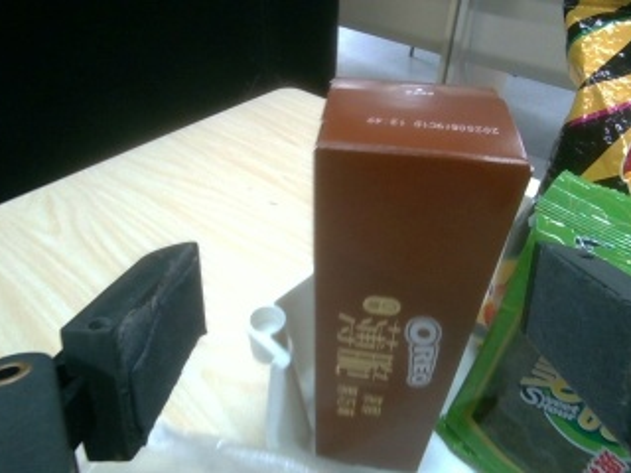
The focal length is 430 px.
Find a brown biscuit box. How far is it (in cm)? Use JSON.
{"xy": [422, 170], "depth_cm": 10.5}
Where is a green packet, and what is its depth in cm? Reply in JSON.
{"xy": [517, 424], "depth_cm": 20.2}
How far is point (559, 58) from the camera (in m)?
1.354
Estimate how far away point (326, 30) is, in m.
1.230
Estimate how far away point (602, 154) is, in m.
0.179
